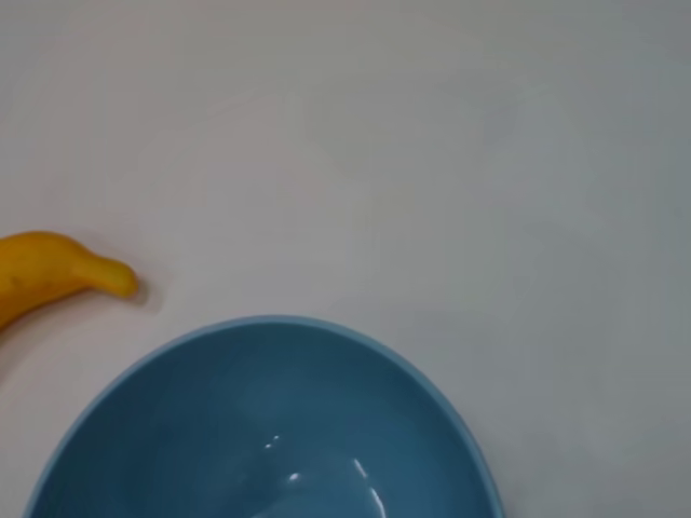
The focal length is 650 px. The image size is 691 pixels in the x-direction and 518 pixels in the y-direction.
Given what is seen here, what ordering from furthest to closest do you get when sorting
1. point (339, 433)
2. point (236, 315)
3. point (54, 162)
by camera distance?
point (54, 162)
point (236, 315)
point (339, 433)

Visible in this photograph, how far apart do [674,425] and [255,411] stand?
0.530 ft

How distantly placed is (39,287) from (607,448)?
242 millimetres

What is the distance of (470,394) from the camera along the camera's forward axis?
0.885 ft

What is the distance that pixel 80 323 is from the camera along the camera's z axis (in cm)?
30.5

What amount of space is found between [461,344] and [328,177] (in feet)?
0.351

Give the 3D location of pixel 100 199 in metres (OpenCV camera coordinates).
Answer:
(-0.129, -0.032, 0.339)

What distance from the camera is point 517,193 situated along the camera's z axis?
12.10 inches

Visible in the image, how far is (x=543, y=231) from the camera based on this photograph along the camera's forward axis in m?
0.297

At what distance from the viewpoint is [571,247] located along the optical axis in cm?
29.2

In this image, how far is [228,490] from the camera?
249mm

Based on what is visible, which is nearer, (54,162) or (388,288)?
(388,288)

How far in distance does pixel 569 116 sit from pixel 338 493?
0.208m

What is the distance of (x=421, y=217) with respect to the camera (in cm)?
30.8

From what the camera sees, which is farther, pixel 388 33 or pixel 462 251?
pixel 388 33

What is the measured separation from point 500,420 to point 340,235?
109 millimetres

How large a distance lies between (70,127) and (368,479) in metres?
0.254

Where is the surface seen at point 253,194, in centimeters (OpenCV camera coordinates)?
(-5.0, -3.3, 32.5)

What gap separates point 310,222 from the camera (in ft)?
1.029

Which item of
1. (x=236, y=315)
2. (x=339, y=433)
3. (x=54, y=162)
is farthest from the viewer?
(x=54, y=162)

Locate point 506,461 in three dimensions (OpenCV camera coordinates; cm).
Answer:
(6.0, 7.9, 25.8)

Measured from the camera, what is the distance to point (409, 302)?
28.9 centimetres

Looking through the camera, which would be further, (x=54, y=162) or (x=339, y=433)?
(x=54, y=162)
